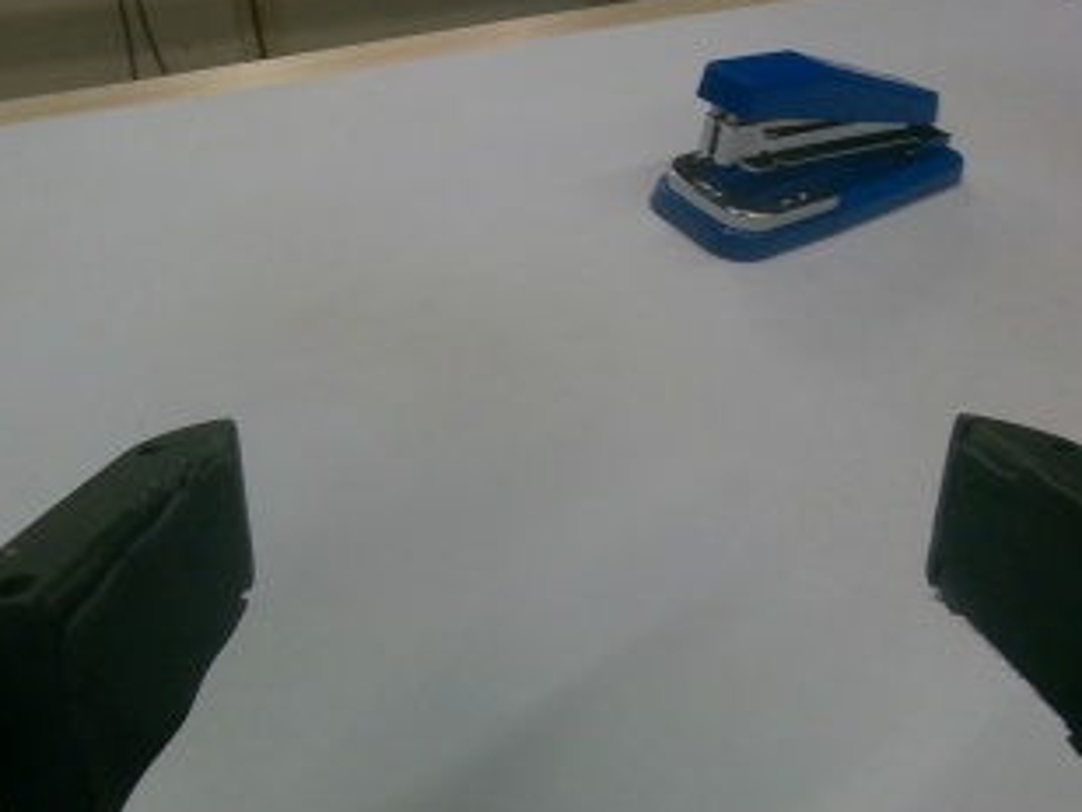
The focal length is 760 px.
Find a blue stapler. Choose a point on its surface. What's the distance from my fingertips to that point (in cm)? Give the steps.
Where the fingertips would meet: at (580, 446), depth: about 11.2 cm
Blue stapler: at (824, 148), depth: about 28.4 cm
Ahead = object depth - fingertip depth = 28.4 - 11.2 = 17.2 cm
Right of the fingertips: about 10.8 cm
Down from the fingertips: about -10.2 cm
Total distance = sqrt(ahead^2 + right^2 + down^2) = sqrt(17.2^2 + 10.8^2 + (-10.2)^2) = 22.7 cm
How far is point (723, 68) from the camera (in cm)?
25.6
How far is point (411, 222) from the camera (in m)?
0.288
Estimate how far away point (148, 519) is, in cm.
7.1
